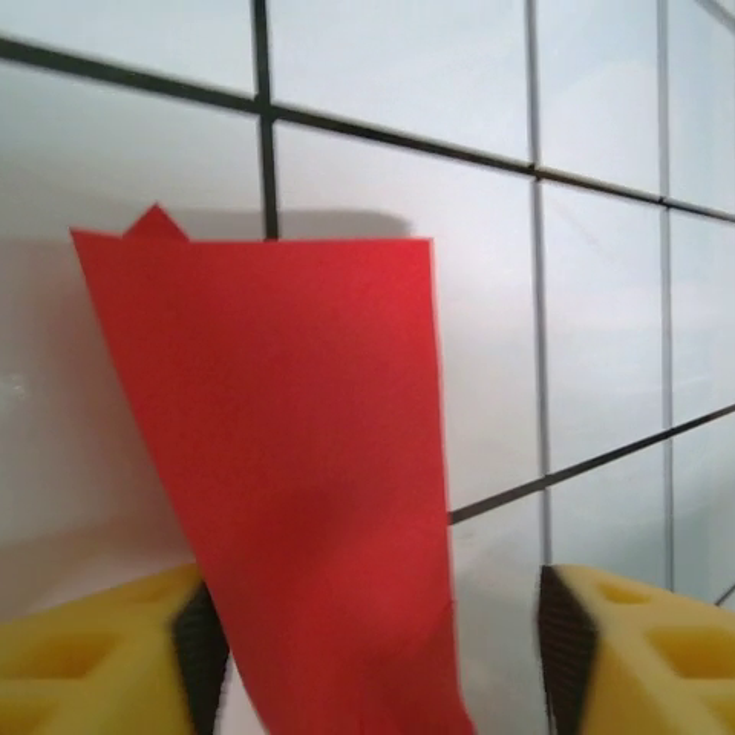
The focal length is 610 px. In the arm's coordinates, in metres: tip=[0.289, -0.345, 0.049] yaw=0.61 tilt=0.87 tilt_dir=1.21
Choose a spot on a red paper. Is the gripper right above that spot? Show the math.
Red paper: pixel (276, 363)
Where the gripper would land: (272, 548)
Offset right in the image ≈ 0.001 m
Offset up in the image ≈ 0.035 m
Image right, in the arm's axes = (cos(yaw), sin(yaw)) = (cos(0.61), sin(0.61)) = (0.820, 0.573)
Image up, in the arm's axes = (-sin(yaw), cos(yaw)) = (-0.573, 0.820)
Move = offset right * image right + offset up * image up = 0.001 * (0.820, 0.573) + 0.035 * (-0.573, 0.820) = (-0.019, 0.029) m
Target = tip + move = (0.289, -0.345) + (-0.019, 0.029) = (0.270, -0.316) m
Length of the move = sqrt((-0.019)^2 + 0.029^2) = 0.035 m
Lined up (within 0.02 m)? 0.035 >= 0.02, so no
